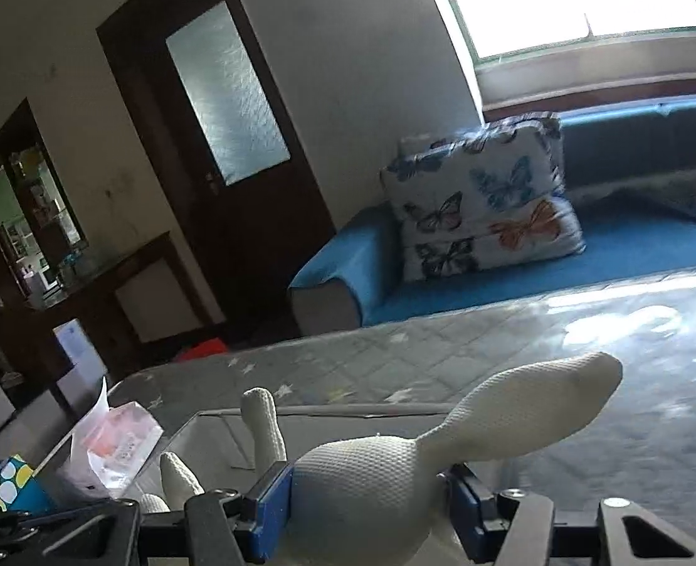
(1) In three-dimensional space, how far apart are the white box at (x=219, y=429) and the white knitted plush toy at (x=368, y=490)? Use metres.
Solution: 0.308 m
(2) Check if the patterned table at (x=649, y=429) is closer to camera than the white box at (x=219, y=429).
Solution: Yes
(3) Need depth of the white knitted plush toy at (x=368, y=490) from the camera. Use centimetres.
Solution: 11.5 cm
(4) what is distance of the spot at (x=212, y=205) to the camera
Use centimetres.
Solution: 256.6 cm
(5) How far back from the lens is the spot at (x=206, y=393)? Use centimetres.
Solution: 60.3 cm
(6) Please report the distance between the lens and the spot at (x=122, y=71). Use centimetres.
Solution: 215.4 cm
